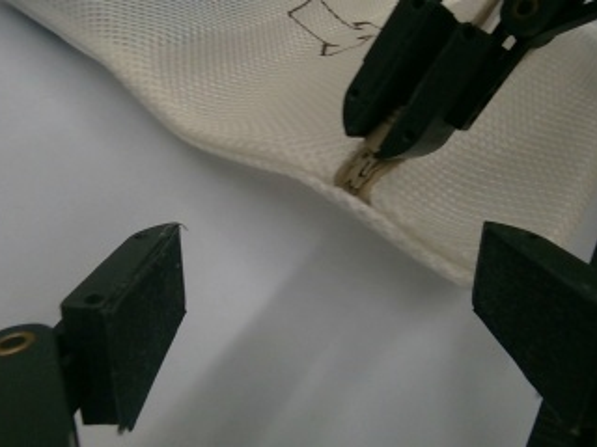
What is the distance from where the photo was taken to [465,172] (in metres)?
0.205

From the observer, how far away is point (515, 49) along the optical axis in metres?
0.110

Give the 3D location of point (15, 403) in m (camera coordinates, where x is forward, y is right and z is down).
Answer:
(0.053, -0.038, 0.024)

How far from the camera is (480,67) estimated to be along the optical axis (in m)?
0.111

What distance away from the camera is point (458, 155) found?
0.207 meters

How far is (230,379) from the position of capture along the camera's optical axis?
16.8 centimetres

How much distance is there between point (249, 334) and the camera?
17.7 centimetres

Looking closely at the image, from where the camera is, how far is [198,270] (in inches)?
7.91

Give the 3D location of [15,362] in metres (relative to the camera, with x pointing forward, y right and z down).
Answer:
(0.060, -0.043, 0.021)

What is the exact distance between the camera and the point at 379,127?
151mm

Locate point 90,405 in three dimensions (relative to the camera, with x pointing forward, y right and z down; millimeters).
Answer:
(70, -37, 32)

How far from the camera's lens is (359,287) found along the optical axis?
0.177 m
